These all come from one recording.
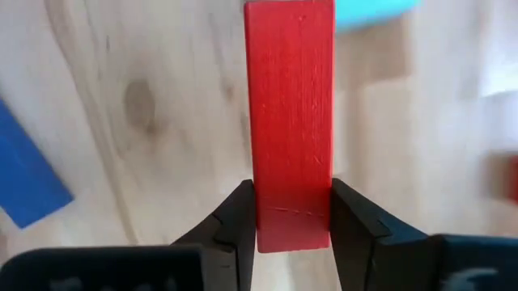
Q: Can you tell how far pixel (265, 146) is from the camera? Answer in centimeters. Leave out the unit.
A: 8.6
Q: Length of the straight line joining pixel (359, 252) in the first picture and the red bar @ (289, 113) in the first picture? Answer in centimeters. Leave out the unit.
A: 4.4
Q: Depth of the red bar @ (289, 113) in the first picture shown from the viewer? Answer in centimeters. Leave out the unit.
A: 8.3
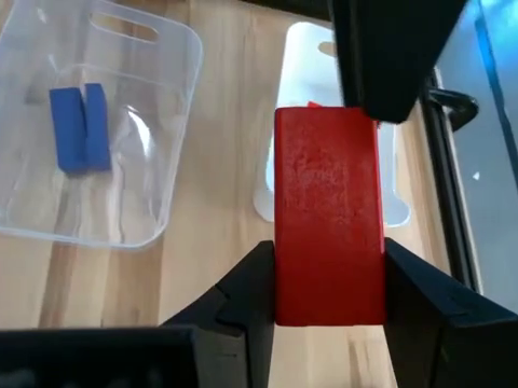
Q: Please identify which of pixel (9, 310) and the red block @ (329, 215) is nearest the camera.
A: red block @ (329, 215)
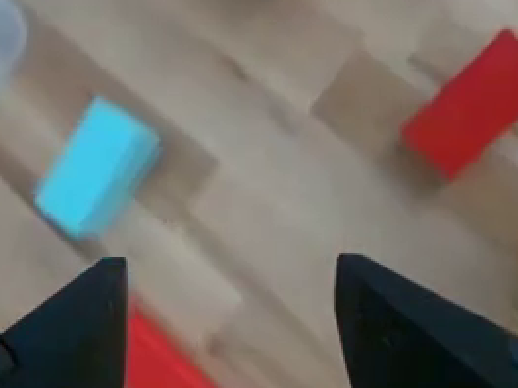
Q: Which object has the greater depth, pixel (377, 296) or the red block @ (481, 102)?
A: red block @ (481, 102)
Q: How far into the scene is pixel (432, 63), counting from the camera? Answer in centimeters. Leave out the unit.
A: 29.5
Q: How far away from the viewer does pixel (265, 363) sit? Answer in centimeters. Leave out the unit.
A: 30.8
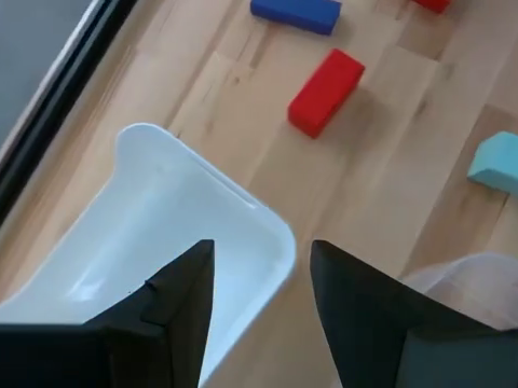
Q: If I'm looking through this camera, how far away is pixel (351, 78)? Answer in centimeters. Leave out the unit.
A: 26.9
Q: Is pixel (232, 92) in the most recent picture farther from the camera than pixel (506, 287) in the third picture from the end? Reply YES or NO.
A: NO.
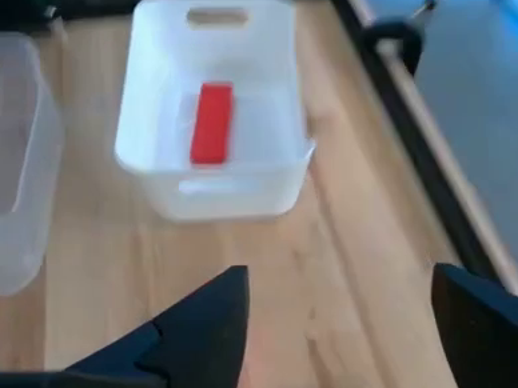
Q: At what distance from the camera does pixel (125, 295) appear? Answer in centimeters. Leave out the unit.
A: 33.4
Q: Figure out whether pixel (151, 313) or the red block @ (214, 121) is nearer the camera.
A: pixel (151, 313)
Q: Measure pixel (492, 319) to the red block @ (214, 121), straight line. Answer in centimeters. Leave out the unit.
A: 35.6
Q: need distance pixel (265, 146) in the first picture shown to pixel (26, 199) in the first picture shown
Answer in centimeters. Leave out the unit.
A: 14.2
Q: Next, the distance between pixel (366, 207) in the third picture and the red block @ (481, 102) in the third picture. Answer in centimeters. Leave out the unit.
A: 6.6
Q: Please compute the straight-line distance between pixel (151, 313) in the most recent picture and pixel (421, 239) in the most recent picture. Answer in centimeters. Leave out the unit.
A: 22.5
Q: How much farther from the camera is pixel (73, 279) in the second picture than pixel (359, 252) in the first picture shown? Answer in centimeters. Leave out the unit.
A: 23.7
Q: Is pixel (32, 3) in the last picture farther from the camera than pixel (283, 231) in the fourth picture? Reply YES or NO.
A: YES.
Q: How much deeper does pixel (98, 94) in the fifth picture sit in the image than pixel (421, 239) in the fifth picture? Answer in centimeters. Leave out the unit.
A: 9.3
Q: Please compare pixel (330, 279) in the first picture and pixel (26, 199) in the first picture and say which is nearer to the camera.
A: pixel (26, 199) in the first picture
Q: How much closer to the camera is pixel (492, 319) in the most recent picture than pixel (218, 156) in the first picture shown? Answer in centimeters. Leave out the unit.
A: 8.1
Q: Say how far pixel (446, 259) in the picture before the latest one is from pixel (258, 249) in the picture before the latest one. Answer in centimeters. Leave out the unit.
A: 14.1
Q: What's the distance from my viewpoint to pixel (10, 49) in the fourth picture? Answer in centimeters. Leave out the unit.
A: 138.7
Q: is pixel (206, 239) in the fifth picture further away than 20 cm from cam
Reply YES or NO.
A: YES.
